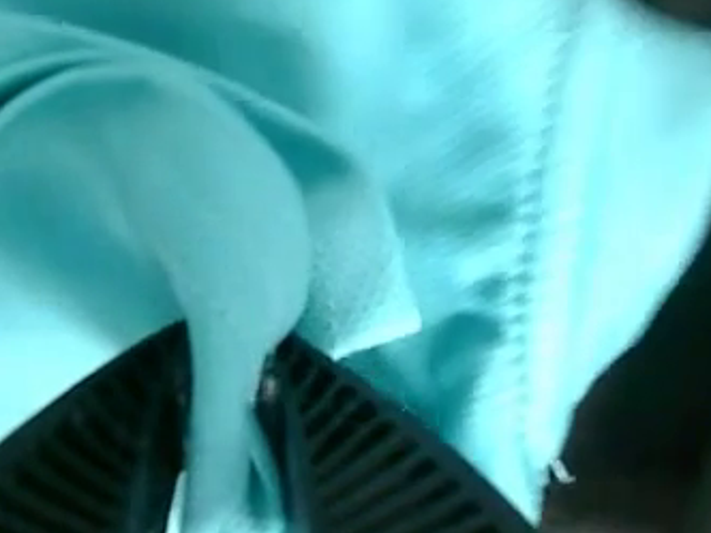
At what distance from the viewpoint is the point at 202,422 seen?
0.397ft

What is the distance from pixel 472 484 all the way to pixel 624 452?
105mm

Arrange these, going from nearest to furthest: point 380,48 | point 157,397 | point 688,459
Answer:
point 157,397, point 380,48, point 688,459

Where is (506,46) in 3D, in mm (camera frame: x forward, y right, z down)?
(151, 23, -34)

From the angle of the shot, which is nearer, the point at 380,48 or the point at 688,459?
the point at 380,48

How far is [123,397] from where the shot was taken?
0.365ft

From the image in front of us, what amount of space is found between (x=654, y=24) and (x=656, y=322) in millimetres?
55

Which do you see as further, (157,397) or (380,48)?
(380,48)

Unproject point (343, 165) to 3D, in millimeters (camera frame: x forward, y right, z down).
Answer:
(146, -2, -15)

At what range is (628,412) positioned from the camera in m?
0.19

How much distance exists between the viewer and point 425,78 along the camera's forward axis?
0.15 metres

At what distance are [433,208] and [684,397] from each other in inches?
2.76

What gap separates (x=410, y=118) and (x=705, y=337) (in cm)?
7.6

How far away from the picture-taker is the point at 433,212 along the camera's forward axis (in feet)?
0.52

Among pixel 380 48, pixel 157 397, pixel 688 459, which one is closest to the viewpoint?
pixel 157 397

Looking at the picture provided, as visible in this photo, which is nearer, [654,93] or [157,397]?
[157,397]

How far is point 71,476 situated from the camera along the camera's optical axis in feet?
0.32

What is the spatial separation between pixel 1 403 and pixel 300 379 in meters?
0.06

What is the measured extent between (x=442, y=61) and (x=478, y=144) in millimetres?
14

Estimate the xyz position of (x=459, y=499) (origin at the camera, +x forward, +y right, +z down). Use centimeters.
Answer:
(9.9, 1.0, 2.3)

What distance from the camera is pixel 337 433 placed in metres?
0.11

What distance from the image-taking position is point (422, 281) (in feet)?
0.53

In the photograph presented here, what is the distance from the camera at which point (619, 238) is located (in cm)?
16.1
